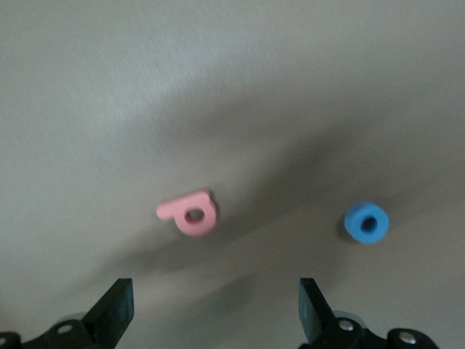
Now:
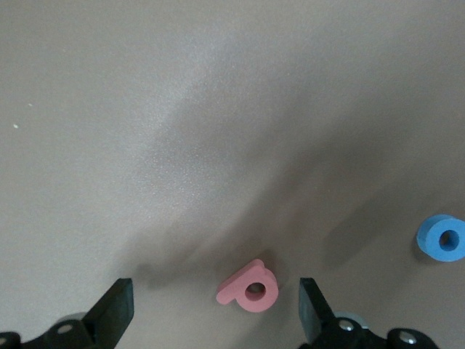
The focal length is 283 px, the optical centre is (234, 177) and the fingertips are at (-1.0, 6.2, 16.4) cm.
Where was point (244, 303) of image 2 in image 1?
[180, 223]
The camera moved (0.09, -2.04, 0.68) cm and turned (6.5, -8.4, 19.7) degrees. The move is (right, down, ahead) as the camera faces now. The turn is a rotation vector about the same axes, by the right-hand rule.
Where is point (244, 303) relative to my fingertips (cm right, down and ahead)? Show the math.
Match in image 1: (180, 223)
Lens distortion: small
Corrected for the turn = (180, 223) rotated by (-6.5, 8.4, -19.7) degrees = (245, 264)
Parallax in y = 264 - 303 = -39 px
Pixels from centre = 264 - 177 = 87 px
Depth = (focal length · move down - pixels from centre · move ahead) / parallax = (283 · (-2.04) - 87 · 0.68) / (-39) = (-577.32 - 59.16) / (-39) = -636.48 / (-39) = 16.3 cm
Right of the camera = (x - centre x) · depth / focal length = (244 - 234) · 16.3 / 283 = 0.6 cm
Down from the camera = (y - centre y) · depth / focal length = (303 - 177) · 16.3 / 283 = 7.3 cm
From the fingertips = (right, down, depth) - fingertips = (0.6, 7.3, 16.3) - (-1.0, 6.2, 16.4) = (1.6, 1.1, -0.1) cm
Would closing now pinch that exact spot? maybe
